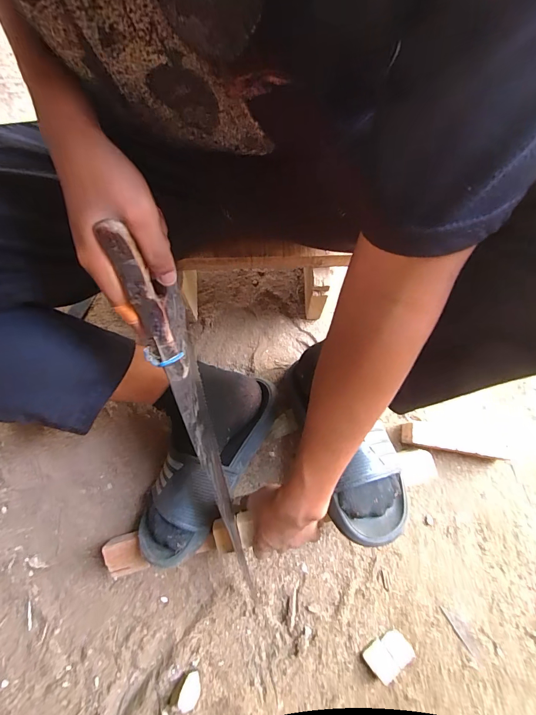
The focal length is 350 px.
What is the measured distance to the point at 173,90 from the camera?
0.771ft

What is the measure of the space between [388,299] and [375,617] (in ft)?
1.559

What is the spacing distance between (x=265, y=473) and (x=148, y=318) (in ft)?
1.066

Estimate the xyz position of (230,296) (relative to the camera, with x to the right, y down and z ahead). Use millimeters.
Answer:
(-63, -103, 592)

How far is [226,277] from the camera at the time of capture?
604mm

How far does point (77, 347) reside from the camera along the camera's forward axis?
369mm

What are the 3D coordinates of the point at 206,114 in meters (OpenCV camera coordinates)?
(-0.044, -0.172, 0.249)

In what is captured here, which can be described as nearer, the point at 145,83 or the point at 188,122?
the point at 145,83

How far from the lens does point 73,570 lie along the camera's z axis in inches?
19.71

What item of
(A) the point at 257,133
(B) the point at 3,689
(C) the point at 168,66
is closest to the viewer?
(C) the point at 168,66

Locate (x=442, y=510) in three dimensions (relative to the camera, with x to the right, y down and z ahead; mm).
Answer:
(257, 224, 514)

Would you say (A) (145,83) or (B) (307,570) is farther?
(B) (307,570)

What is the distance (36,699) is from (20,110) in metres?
1.041

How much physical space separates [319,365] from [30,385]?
303 millimetres

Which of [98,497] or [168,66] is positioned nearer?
[168,66]

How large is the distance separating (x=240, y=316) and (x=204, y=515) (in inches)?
12.13

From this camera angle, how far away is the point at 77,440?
55.0 cm

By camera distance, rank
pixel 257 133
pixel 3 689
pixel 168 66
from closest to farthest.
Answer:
pixel 168 66, pixel 257 133, pixel 3 689

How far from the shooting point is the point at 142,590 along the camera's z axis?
1.613 ft

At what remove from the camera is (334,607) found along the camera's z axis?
48.1 centimetres

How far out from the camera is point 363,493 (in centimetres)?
39.4

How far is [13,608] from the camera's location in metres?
0.486

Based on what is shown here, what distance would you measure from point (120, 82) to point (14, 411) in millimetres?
335
